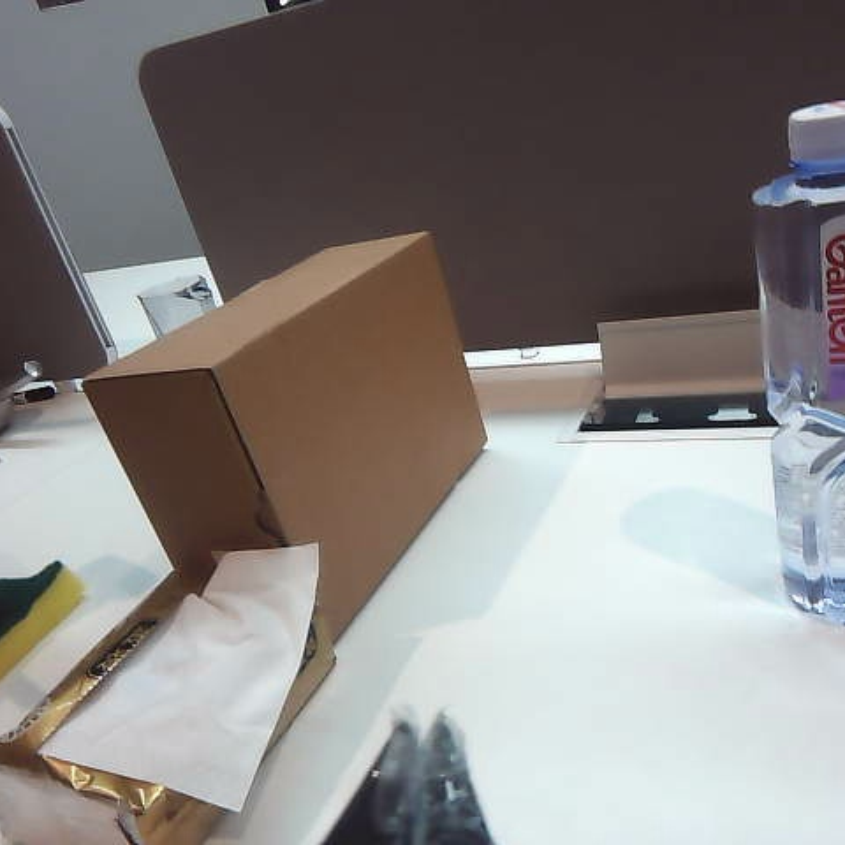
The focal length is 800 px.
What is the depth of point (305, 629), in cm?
39.0
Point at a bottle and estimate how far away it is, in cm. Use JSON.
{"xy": [844, 370], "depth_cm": 32.6}
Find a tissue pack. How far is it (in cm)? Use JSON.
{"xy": [143, 706], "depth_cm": 35.2}
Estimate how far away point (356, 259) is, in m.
0.525
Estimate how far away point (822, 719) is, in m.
0.340
